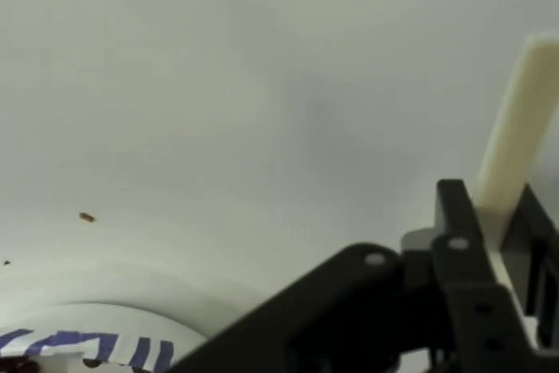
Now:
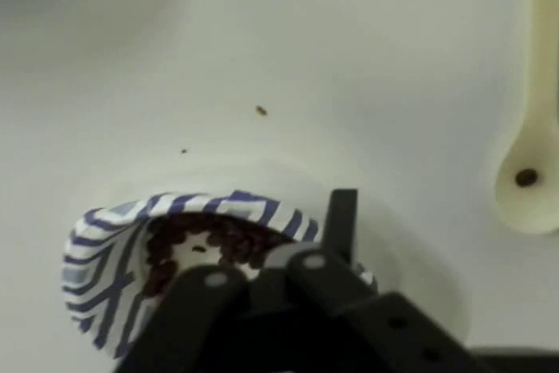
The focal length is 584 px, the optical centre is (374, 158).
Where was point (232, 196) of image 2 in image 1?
[57, 337]
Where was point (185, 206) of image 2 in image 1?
[2, 352]
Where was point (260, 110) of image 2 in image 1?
[86, 216]
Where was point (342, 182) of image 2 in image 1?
[206, 276]
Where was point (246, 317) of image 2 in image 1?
on the gripper
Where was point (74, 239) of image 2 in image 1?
out of view
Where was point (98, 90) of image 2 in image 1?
out of view
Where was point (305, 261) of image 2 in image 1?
on the gripper
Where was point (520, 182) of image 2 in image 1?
hidden
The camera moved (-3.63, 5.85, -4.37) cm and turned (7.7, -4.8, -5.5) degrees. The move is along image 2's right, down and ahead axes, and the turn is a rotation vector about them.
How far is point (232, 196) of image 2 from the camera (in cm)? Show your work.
Same point in image 1: (57, 337)
Lens distortion: small
With the camera's turn undone = (57, 337) rotated by (-7.7, 4.8, 5.5) degrees = (85, 387)
Parallax in y = 387 - 196 = 191 px
Pixels from centre = 387 - 158 = 229 px
Depth = (focal length · move down - pixels from centre · move ahead) / parallax = (584 · 5.85 - 229 · (-4.37)) / 191 = (3416.4 - (-1000.73)) / 191 = 4417.13 / 191 = 23.1 cm
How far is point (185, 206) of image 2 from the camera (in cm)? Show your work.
Same point in image 1: (2, 352)
Lens distortion: small
With the camera's turn undone = (2, 352) rotated by (-7.7, 4.8, 5.5) degrees = (31, 396)
Parallax in y = 396 - 206 = 190 px
Pixels from centre = 396 - 158 = 238 px
Depth = (focal length · move down - pixels from centre · move ahead) / parallax = (584 · 5.85 - 238 · (-4.37)) / 190 = (3416.4 - (-1040.06)) / 190 = 4456.46 / 190 = 23.5 cm
